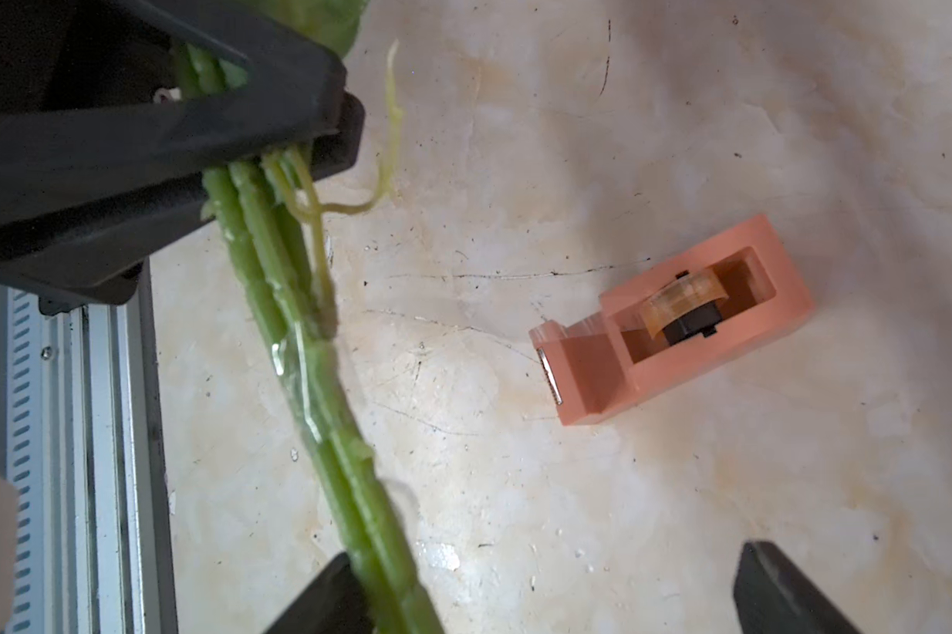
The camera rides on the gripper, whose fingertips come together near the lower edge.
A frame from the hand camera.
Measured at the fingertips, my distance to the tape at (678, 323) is 14 centimetres.
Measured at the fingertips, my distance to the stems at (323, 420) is 5 centimetres.
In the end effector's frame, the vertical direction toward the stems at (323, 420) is up.
